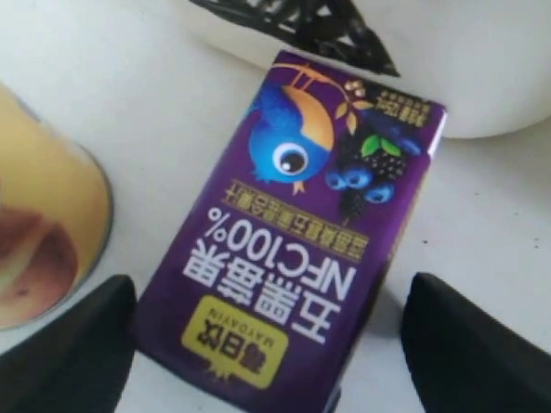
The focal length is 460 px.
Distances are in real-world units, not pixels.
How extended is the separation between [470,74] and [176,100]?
0.094 metres

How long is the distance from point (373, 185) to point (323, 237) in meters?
0.017

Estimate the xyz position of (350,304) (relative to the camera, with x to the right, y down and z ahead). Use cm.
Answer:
(1.6, 2.1, 9.7)

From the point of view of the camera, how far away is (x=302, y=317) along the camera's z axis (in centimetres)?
9.8

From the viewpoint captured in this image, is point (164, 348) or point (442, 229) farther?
point (442, 229)

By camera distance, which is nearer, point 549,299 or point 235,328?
point 235,328

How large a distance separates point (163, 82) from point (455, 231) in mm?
107

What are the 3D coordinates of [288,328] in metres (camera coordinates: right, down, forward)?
(0.003, 0.025, 0.097)

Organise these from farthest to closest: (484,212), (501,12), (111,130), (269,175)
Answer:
(111,130) > (484,212) > (269,175) > (501,12)

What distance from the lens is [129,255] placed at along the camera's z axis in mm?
140

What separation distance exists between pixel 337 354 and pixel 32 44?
159 mm

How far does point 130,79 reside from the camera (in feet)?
0.526

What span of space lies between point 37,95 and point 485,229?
0.154 meters

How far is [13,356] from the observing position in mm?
79

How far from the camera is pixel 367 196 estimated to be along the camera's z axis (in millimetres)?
104

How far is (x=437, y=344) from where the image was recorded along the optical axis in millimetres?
102

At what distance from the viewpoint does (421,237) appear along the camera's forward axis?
13.0 centimetres

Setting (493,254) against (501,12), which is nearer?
(501,12)

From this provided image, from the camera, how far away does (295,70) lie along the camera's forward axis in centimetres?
11.6

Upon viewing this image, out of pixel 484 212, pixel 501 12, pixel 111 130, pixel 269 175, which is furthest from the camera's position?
pixel 111 130

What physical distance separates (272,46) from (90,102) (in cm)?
7.2

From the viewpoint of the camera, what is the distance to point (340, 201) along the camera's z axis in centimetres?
10.4

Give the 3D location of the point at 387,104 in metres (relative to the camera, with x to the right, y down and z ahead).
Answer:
(0.027, -0.025, 0.111)
